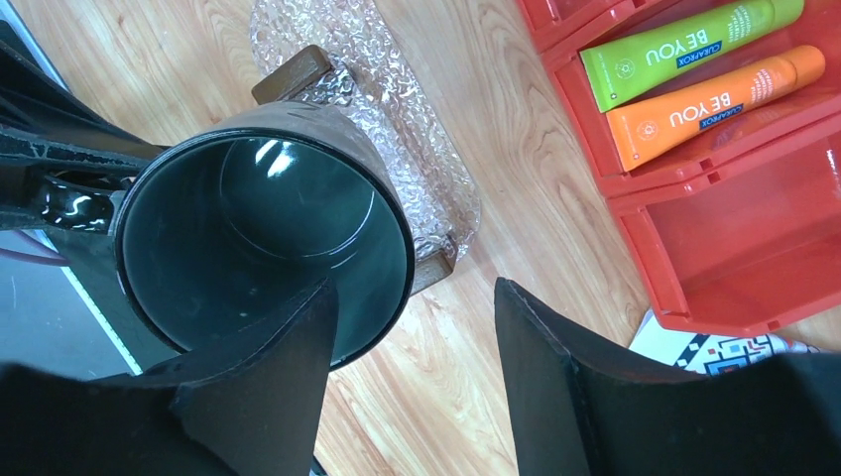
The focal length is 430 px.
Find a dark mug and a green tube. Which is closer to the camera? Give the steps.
Dark mug: at (261, 210), depth: about 18.6 cm
Green tube: at (629, 64), depth: about 29.9 cm
Depths: 18.6 < 29.9
Closer to the camera: dark mug
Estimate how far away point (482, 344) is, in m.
0.405
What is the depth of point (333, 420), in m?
0.448
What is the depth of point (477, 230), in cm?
38.3
